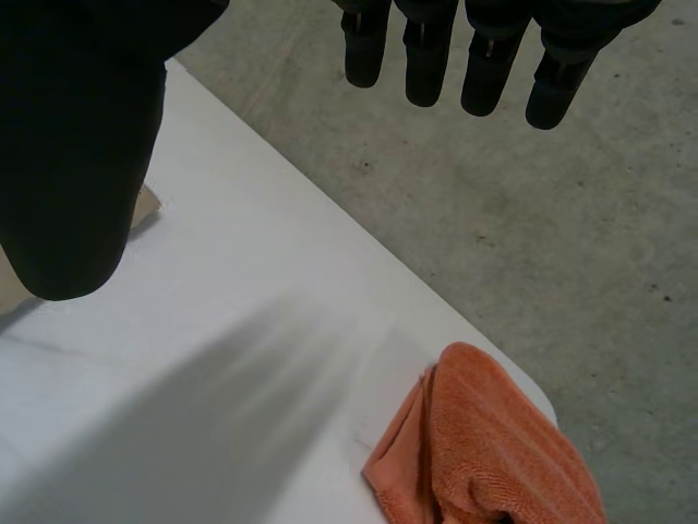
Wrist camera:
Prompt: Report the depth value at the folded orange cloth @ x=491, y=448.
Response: Close to 26.5 cm.

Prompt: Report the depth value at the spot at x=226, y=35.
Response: Close to 67.5 cm.

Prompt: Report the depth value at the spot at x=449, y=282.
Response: Close to 65.7 cm.

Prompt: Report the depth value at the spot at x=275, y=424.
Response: Close to 26.8 cm.

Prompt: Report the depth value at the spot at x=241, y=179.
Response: Close to 51.5 cm.

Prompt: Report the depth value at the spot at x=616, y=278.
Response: Close to 58.2 cm.

